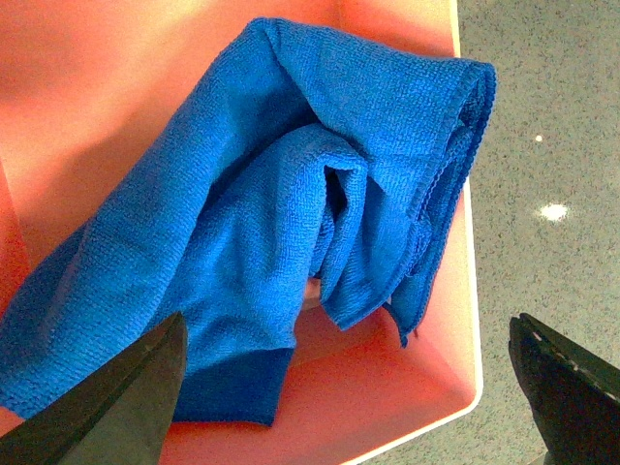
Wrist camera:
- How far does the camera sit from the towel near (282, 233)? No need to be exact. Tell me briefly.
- Looks like 7 inches.
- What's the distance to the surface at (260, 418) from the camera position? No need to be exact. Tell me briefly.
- Somewhere near 8 inches.
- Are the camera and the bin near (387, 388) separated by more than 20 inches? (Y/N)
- N
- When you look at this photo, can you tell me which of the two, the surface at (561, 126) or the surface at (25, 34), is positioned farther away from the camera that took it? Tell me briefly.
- I'd go with the surface at (561, 126).
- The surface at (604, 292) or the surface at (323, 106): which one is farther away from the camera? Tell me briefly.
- The surface at (604, 292) is the farther one.
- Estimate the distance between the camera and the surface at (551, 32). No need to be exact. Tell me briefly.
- About 13 inches.
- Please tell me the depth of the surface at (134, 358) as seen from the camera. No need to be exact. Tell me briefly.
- About 3 inches from the camera.
